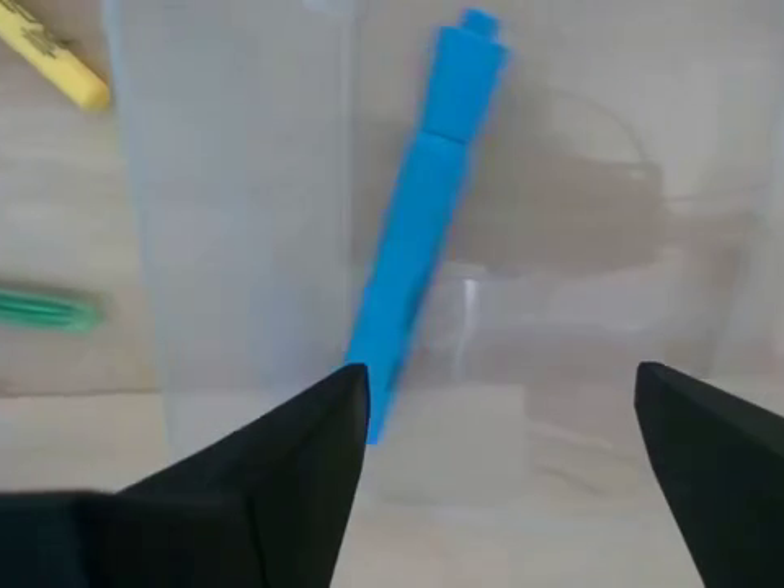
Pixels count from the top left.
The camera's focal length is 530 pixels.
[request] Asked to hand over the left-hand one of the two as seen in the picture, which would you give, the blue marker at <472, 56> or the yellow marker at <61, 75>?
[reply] the yellow marker
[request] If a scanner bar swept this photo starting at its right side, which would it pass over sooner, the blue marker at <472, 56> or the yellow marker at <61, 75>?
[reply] the blue marker
